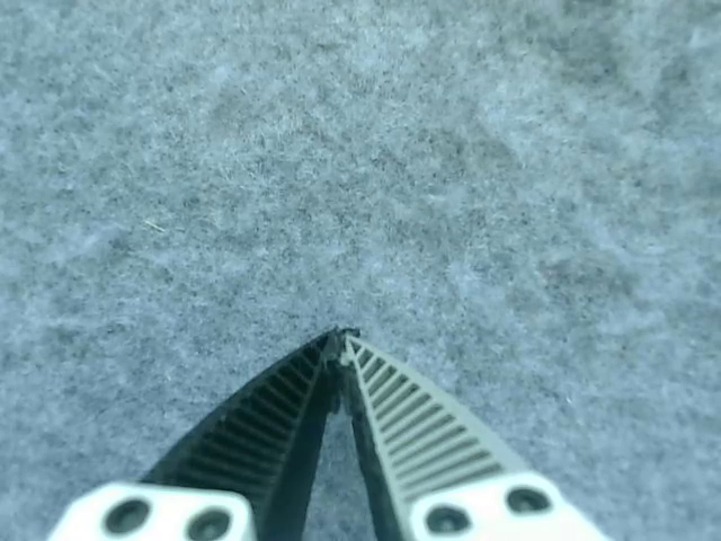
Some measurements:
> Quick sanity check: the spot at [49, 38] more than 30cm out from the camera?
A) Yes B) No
B
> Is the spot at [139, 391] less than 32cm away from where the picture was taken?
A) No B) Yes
B
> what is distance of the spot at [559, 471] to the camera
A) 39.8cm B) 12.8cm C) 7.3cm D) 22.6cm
B
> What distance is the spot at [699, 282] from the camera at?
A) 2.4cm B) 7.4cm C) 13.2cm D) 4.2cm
C
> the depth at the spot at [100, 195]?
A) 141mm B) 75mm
A
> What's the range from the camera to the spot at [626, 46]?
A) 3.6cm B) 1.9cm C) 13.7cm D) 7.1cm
C
